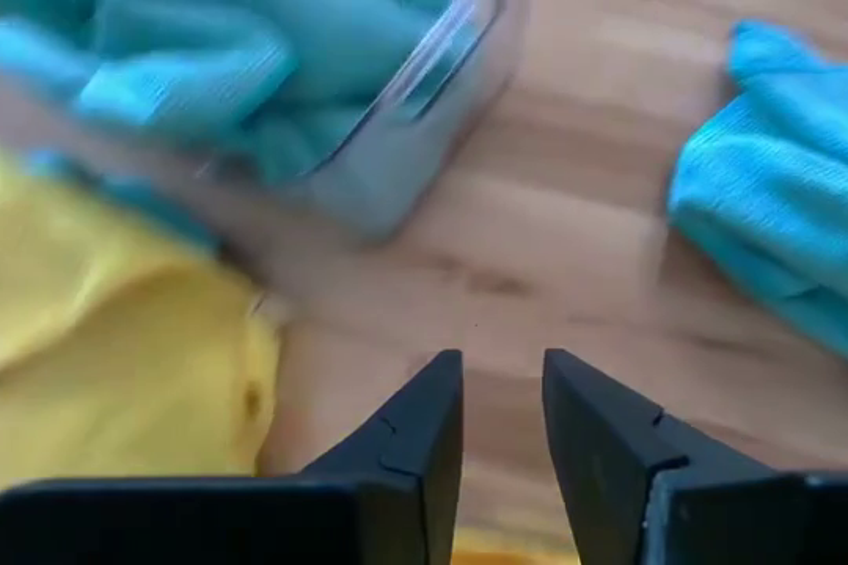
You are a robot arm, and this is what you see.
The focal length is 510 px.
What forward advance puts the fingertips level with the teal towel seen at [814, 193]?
10 centimeters.
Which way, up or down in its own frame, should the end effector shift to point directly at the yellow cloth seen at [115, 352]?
Down.
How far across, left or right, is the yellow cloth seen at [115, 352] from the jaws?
Left by 14 centimeters.
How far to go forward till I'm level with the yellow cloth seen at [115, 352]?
8 centimeters.
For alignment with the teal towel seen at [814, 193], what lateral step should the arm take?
Right by 13 centimeters.
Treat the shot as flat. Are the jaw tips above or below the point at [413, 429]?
Above.
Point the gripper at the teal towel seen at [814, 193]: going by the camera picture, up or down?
Up.
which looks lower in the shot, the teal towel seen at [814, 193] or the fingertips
The fingertips.
